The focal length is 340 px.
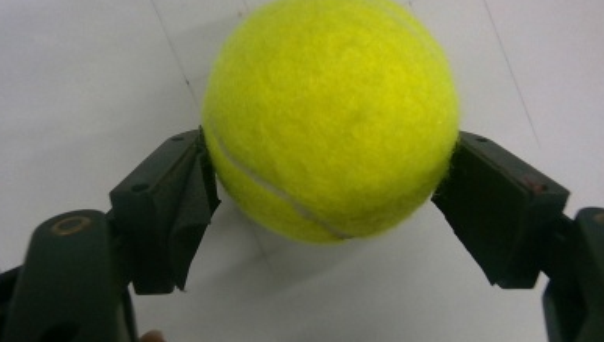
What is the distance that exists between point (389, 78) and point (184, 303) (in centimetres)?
10.6

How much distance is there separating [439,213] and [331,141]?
90mm

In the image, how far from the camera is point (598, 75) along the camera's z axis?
142 mm

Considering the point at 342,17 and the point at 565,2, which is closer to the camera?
the point at 342,17

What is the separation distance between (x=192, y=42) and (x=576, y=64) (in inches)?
6.18

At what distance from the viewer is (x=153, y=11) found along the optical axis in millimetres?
120

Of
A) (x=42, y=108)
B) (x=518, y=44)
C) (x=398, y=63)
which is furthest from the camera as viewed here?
(x=518, y=44)

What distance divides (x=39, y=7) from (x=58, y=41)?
0.012 metres

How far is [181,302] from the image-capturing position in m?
0.122

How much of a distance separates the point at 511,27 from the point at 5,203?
0.199m

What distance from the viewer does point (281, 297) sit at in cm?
12.6

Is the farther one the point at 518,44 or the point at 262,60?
the point at 518,44

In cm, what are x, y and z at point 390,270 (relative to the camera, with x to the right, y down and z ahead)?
(3.5, 3.9, 13.1)

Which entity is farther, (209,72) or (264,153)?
(209,72)

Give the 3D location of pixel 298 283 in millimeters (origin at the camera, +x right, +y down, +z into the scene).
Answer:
(-1, 42, 127)

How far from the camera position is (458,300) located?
5.31 inches

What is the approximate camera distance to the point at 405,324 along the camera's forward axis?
5.20 inches

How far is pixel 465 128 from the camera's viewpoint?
135mm

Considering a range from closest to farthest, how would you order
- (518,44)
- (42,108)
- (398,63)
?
1. (398,63)
2. (42,108)
3. (518,44)

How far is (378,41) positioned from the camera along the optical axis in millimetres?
62

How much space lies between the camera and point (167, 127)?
121 millimetres

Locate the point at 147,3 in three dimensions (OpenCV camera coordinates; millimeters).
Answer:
(-54, -59, 120)
